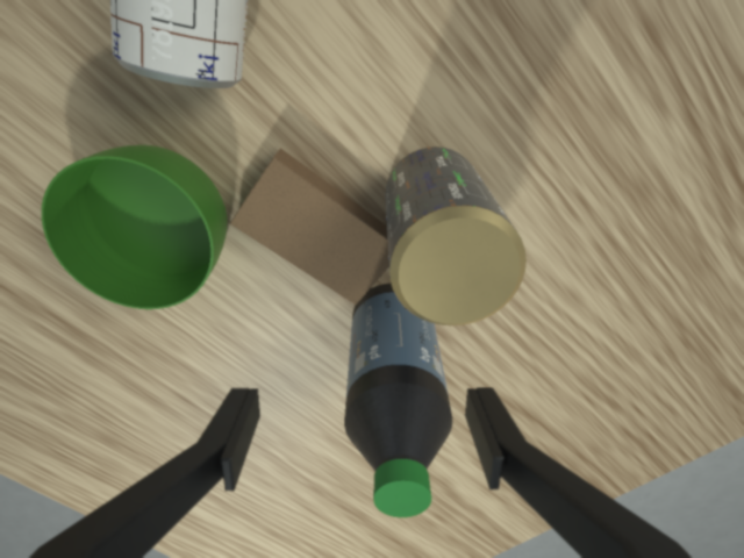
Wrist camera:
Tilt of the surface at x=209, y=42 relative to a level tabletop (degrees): 44°
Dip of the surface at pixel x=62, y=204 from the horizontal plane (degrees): 87°
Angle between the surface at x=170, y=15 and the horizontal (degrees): 12°
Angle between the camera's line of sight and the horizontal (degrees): 61°
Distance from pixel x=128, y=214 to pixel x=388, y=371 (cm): 22 centimeters
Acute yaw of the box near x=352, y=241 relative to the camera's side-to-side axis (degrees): 38°
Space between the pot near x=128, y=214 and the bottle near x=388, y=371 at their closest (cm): 11 centimeters
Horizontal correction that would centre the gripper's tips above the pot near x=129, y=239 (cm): 16 centimeters
